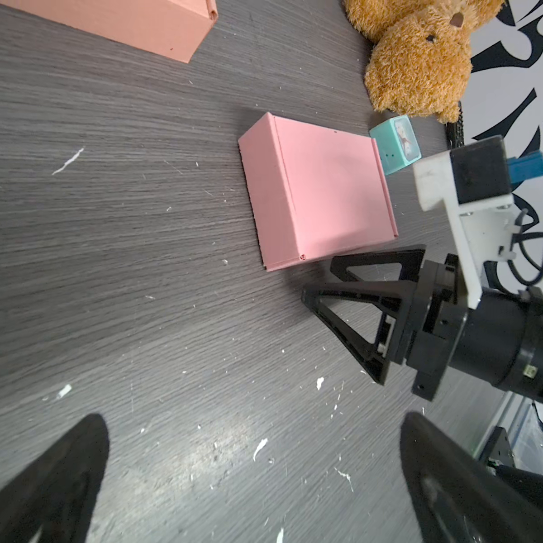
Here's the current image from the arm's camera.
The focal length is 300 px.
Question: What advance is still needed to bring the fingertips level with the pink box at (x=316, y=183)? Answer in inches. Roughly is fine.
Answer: Something like 7 inches.

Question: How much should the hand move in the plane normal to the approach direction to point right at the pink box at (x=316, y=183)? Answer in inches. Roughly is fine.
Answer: In the gripper's own frame, pointing the fingers straight at the pink box at (x=316, y=183) calls for a shift of 2 inches to the right and 1 inch up.

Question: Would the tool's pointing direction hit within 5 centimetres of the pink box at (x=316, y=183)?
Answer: No.

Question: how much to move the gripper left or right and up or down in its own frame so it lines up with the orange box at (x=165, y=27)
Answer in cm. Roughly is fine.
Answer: Shift 5 centimetres to the left and 13 centimetres up.

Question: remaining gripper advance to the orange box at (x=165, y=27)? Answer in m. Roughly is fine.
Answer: 0.18 metres ahead.

